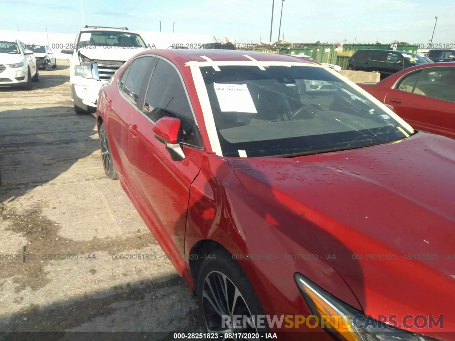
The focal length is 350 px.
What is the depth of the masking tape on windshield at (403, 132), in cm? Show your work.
Opposite edges: (397, 126), (408, 137)
Physical size ≈ 11.4 cm
Size in pixels = √((408 − 397)² + (137 − 126)²) = 16 px
Depth = focal length × physical size / size in pixels = 350 × 11.4 / 16 = 249.4 cm
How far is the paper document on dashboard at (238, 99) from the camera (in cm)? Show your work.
Opposite edges: (214, 82), (257, 112)
Physical size ≈ 36.4 cm
Size in pixels = √((257 − 214)² + (112 − 82)²) = 52 px
Depth = focal length × physical size / size in pixels = 350 × 36.4 / 52 = 245.0 cm
